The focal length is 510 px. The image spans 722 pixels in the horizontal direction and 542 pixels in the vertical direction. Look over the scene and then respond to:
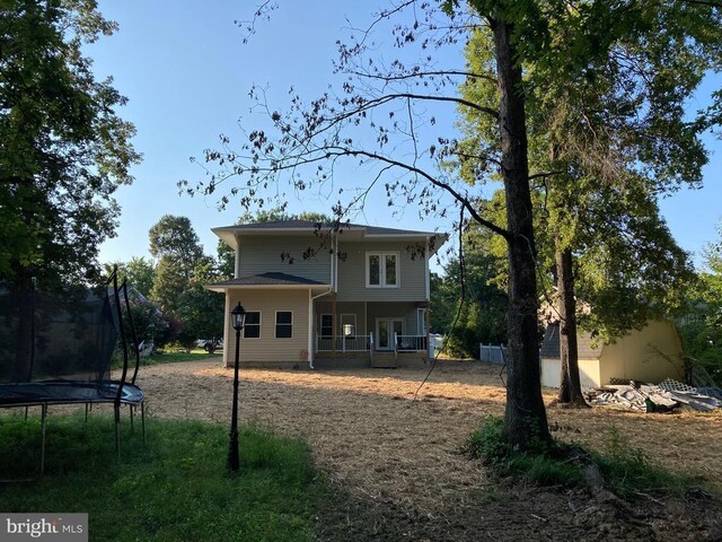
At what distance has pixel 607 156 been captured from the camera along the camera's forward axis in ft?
29.3

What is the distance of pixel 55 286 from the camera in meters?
10.6

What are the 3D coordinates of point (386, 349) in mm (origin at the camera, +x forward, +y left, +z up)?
(25000, -1238, -3826)

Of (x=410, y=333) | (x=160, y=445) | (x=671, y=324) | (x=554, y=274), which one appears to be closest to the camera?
(x=160, y=445)

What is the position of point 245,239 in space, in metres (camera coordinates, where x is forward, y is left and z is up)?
(22.53, 5.08, 1.36)

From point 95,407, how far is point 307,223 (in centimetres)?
1469

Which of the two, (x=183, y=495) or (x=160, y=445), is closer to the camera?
(x=183, y=495)

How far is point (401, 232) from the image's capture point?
23.6 m

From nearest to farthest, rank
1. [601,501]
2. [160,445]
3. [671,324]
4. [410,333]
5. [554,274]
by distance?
[601,501]
[160,445]
[554,274]
[671,324]
[410,333]

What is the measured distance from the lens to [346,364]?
22.4 m

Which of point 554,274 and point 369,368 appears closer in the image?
point 554,274

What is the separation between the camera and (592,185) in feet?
33.3

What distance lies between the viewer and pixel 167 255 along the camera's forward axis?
56.4 meters

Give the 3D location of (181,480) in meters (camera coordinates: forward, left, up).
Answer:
(5.20, 1.82, -2.12)

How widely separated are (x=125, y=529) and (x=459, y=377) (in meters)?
15.8

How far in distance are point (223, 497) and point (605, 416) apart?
9.17 m

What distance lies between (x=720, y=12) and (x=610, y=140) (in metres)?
3.11

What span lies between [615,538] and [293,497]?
2.76m

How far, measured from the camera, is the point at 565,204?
10.6 metres

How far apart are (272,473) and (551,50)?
516cm

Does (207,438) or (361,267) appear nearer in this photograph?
(207,438)

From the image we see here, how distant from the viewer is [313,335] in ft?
72.5

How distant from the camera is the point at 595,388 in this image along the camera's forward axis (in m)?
14.4
